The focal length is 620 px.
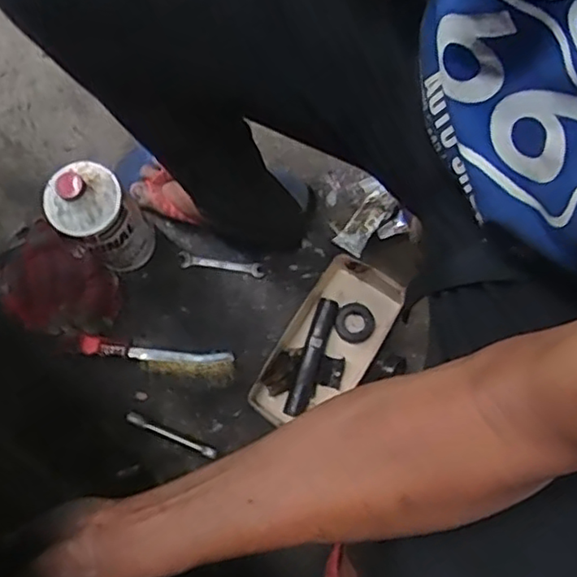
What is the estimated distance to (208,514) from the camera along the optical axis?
0.357 m

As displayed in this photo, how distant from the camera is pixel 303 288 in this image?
0.837 metres

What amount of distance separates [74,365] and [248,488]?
20.23 inches

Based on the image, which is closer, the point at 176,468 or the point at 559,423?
the point at 559,423

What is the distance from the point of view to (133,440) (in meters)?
0.781

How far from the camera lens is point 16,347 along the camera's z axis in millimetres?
824

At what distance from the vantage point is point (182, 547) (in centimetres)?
35.6

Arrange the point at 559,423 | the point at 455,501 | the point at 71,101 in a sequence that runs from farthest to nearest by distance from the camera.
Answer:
the point at 71,101
the point at 455,501
the point at 559,423

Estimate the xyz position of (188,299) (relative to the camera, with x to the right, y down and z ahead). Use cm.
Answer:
(-13.5, 1.5, 83.4)

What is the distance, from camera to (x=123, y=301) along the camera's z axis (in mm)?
826

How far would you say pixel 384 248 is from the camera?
0.824m

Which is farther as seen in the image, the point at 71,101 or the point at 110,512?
the point at 71,101

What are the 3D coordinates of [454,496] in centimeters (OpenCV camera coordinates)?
(8.7, 10.9, 32.2)

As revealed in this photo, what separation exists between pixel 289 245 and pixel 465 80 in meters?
0.501

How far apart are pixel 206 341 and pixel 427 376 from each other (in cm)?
49.8

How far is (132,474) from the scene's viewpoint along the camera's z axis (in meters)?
0.785

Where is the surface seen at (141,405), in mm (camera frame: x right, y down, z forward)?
(-189, 152, 796)

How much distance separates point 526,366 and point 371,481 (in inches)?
4.02

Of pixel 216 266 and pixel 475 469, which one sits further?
pixel 216 266

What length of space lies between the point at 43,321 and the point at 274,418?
33.9 centimetres

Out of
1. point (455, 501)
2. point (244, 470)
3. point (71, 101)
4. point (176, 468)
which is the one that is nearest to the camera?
point (455, 501)

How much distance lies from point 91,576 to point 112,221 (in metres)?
0.416

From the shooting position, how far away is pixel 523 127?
1.143 ft
